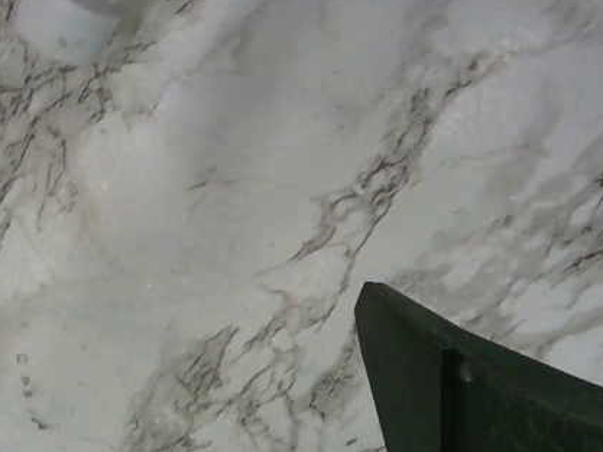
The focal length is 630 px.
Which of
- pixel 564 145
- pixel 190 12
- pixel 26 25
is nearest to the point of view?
pixel 26 25

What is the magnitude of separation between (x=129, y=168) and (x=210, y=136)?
36 millimetres

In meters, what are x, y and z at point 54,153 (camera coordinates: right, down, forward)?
(-0.100, -0.029, 0.242)

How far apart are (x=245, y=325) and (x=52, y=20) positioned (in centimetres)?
14.7

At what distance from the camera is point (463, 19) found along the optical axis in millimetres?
230

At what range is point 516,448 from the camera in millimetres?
82

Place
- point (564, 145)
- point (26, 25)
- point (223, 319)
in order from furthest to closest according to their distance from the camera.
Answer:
point (223, 319) → point (564, 145) → point (26, 25)

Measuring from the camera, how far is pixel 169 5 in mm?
224

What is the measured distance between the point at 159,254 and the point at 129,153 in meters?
0.04

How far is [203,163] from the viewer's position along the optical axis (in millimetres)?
245

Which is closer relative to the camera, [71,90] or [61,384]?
[71,90]

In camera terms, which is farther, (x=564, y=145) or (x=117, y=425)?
(x=117, y=425)

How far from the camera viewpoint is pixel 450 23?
0.23 meters

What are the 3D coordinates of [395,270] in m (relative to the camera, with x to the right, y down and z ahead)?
(0.036, 0.018, 0.262)

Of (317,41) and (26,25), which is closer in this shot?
(26,25)

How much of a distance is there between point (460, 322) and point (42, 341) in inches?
7.15

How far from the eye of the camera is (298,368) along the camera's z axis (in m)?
0.28

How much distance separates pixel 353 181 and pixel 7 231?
14.6cm

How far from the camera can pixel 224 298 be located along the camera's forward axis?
265 mm

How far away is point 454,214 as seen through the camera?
25.5cm

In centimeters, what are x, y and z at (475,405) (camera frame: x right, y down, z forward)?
(2.4, 2.5, 9.3)

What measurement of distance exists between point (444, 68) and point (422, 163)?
3.6 centimetres

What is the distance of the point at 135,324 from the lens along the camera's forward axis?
26.9 cm
